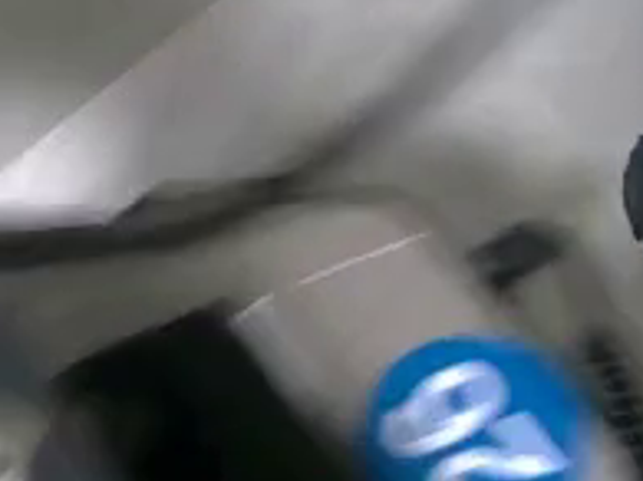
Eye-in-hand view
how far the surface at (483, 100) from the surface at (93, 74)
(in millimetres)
~315 millimetres
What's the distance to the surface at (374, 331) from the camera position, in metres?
~0.52 metres
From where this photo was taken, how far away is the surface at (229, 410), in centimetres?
~53 centimetres
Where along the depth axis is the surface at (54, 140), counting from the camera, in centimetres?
~89 centimetres
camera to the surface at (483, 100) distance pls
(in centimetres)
~79 centimetres
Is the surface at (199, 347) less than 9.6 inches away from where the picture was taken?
no
